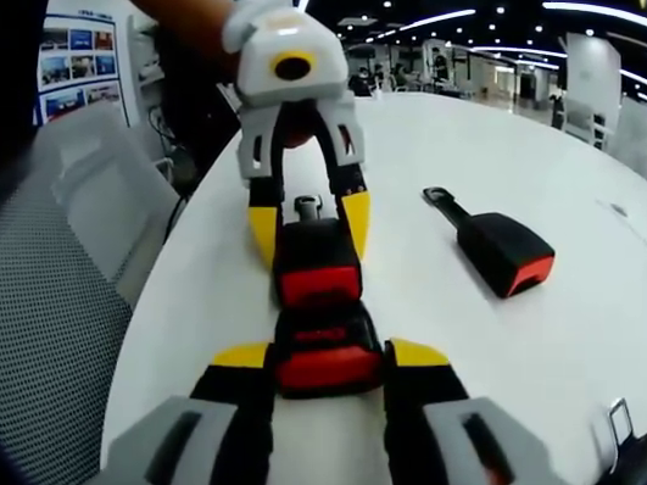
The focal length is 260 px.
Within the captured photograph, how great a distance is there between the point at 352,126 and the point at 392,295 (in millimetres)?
125

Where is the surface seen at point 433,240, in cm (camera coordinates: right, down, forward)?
(9.0, -0.1, 19.8)

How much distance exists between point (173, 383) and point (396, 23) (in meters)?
6.913

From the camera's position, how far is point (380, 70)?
5.040 metres

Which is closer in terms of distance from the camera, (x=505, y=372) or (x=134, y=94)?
(x=505, y=372)

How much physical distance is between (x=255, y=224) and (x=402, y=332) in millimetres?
121

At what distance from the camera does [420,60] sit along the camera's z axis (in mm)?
4609

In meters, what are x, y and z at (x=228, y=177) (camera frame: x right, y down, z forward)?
(-0.148, -0.100, 0.371)

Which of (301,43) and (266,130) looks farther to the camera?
(266,130)

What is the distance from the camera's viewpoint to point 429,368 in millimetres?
80

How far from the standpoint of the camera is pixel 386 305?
15.3 centimetres

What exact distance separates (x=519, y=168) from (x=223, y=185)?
0.460m

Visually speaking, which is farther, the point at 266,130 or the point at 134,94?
the point at 134,94

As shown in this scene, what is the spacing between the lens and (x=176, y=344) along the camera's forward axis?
5.43 inches

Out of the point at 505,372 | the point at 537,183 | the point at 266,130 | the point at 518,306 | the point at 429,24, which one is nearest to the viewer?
the point at 505,372

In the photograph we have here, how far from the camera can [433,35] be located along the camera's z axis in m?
4.169

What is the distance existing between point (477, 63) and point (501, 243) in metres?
6.563

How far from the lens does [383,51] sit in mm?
4797

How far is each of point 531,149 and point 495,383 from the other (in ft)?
1.818

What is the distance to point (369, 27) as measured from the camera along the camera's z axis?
4.465 meters

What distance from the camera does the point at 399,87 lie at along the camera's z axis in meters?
4.836

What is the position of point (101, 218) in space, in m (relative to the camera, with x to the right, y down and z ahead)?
(-0.235, -0.021, 0.196)

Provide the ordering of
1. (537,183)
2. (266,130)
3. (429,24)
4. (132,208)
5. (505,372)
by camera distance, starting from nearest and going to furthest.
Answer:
1. (505,372)
2. (266,130)
3. (132,208)
4. (537,183)
5. (429,24)
